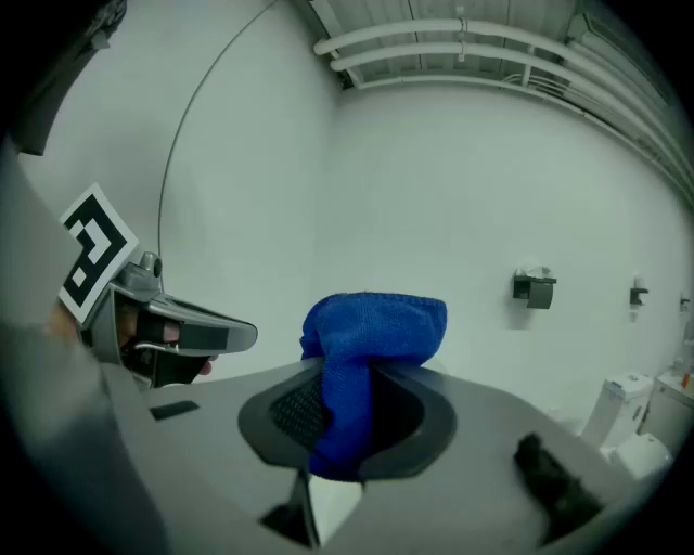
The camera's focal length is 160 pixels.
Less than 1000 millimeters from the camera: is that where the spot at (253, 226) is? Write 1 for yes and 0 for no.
1
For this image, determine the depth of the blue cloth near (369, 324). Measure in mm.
85 millimeters from the camera.
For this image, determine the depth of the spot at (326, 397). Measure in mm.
75 millimeters or so.
